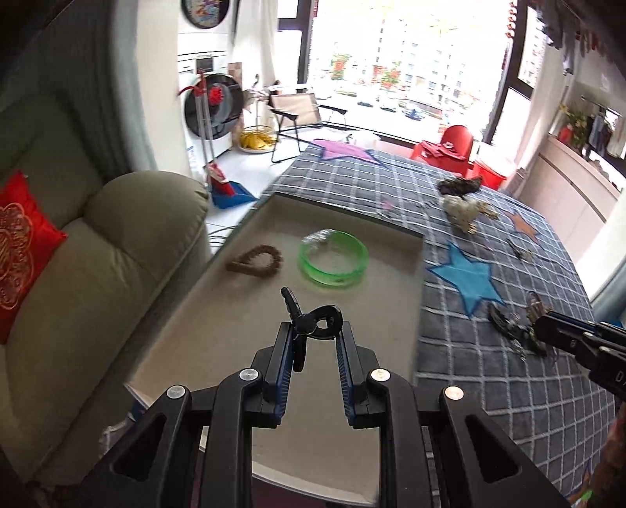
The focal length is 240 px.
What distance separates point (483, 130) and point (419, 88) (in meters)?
0.715

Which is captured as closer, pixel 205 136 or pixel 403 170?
pixel 403 170

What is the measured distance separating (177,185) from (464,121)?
90.26 inches

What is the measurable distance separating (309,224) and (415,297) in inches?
6.43

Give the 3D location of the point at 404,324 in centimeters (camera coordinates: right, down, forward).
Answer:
(9.2, 5.9, 23.3)

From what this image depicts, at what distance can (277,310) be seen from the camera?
0.233 m

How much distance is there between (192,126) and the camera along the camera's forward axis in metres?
1.213

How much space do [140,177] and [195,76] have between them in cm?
111.6

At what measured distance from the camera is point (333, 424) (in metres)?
0.167

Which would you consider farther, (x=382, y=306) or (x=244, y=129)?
(x=244, y=129)

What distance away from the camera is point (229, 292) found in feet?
0.785

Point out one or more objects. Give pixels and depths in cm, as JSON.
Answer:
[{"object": "tray", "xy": [416, 254], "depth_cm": 28.5}]

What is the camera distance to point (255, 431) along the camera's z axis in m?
0.157

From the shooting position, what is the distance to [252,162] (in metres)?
1.668

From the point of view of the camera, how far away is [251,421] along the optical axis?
6.4 cm

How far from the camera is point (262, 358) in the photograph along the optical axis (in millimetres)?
89

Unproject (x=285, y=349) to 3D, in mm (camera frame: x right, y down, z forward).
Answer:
(-12, 34, 95)

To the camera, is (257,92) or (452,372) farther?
(257,92)
